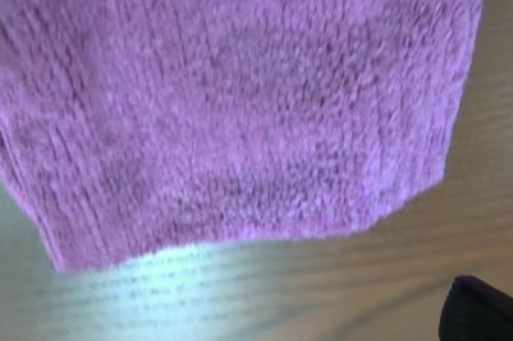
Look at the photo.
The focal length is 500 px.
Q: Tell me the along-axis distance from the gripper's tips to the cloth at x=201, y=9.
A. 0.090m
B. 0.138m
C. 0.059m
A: C. 0.059m
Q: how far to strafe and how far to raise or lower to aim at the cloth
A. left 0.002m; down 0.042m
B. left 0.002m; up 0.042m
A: B. left 0.002m; up 0.042m
